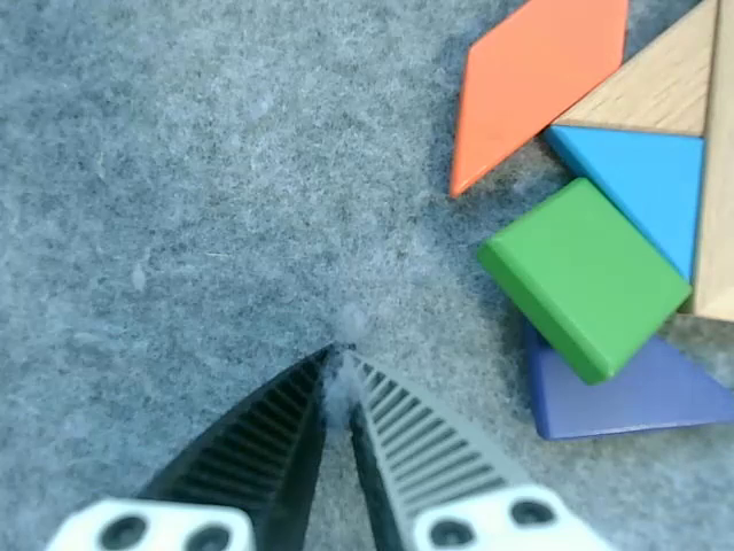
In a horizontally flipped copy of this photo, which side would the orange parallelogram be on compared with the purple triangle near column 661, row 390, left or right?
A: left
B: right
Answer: B
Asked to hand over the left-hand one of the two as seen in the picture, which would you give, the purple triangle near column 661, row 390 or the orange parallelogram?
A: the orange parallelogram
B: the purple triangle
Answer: A
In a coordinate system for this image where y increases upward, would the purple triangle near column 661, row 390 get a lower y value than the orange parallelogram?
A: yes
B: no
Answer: A
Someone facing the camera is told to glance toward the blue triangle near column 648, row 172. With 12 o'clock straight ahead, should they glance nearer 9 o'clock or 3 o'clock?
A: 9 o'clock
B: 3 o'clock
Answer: A
